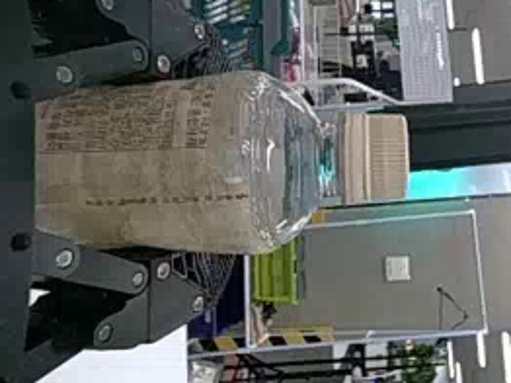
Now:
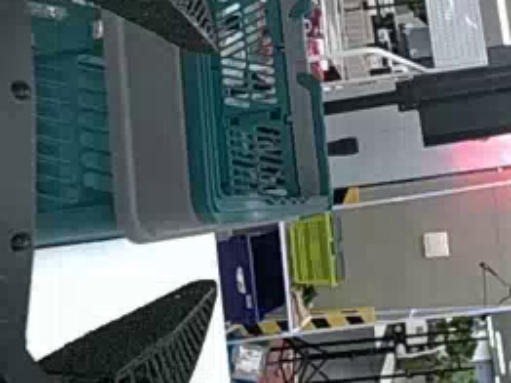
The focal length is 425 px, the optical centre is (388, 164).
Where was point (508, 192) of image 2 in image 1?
[467, 221]
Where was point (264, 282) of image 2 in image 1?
[224, 296]
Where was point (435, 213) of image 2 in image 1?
[398, 238]
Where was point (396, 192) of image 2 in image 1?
[362, 215]
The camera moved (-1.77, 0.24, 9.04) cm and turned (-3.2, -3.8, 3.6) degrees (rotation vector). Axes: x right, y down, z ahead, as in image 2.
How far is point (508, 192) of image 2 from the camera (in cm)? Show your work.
In image 1: (467, 221)
Lens distortion: small
With the camera's turn undone = (467, 221) rotated by (3.2, 3.8, -3.6) degrees = (499, 192)
Disparity in x = 499 - 508 = -9 px, too small to triangulate
Estimated depth: about 219.3 cm
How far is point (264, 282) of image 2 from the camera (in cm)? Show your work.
In image 1: (224, 296)
Lens distortion: small
With the camera's turn undone = (224, 296) rotated by (3.2, 3.8, -3.6) degrees = (265, 277)
Disparity in y = 277 - 282 = -5 px, too small to triangulate
Estimated depth: about 192.2 cm
